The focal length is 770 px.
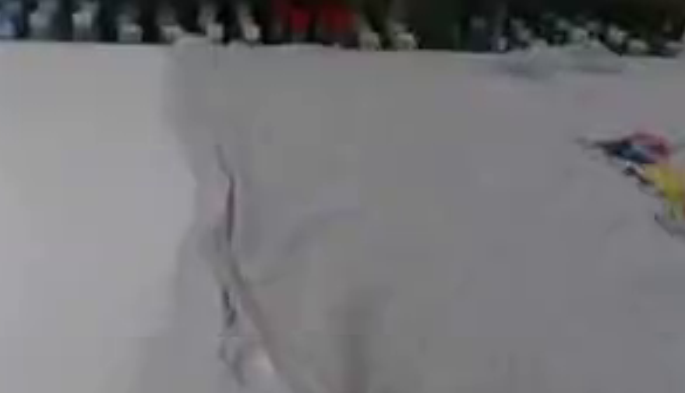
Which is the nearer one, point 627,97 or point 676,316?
point 676,316

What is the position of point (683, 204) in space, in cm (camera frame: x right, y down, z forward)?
(19.9, 0.6, 46.7)

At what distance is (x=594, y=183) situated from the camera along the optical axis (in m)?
0.477

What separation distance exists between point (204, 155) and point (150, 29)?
1.024m

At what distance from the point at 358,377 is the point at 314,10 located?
1233mm

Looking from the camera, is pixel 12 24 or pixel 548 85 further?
pixel 12 24

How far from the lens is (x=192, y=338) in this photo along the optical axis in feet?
0.998

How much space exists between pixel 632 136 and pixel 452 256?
0.235m

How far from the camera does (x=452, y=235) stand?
0.403 m

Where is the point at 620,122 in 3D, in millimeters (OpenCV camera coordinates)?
(199, -52, 575)

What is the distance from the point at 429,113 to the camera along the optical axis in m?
0.550

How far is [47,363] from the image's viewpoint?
0.280 m

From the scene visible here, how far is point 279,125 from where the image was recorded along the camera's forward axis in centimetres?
50.2

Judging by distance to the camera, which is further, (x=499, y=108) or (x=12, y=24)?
(x=12, y=24)

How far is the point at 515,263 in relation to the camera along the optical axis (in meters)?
0.385

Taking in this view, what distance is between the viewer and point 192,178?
0.425 meters

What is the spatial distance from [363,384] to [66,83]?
13.58 inches

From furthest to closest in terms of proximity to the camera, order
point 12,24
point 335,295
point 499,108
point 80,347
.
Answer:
point 12,24 > point 499,108 > point 335,295 > point 80,347

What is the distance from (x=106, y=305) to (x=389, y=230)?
15.1cm

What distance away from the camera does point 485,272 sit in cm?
37.3

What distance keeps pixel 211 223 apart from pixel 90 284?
75 millimetres

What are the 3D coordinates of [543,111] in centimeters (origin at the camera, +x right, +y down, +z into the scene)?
(14.5, -6.1, 57.8)

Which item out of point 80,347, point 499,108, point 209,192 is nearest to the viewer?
point 80,347
